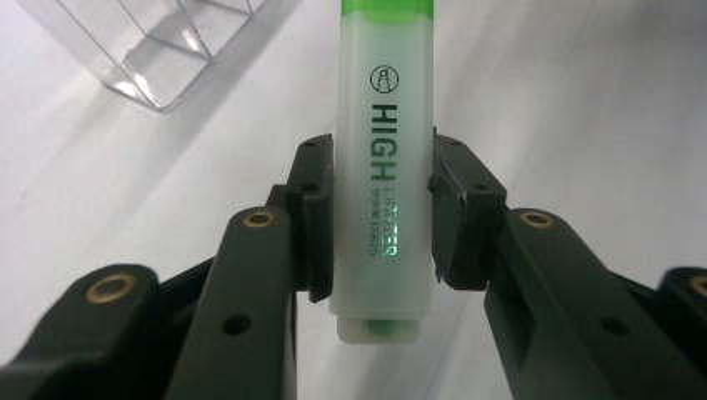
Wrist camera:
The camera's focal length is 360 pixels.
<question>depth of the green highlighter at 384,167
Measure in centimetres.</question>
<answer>8.3 centimetres</answer>
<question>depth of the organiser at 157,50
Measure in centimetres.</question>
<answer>21.2 centimetres</answer>
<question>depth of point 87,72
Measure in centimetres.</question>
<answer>22.2 centimetres</answer>
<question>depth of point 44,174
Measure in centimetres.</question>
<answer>19.2 centimetres</answer>
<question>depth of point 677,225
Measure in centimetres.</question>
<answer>14.4 centimetres</answer>
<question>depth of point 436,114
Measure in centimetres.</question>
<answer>18.0 centimetres</answer>
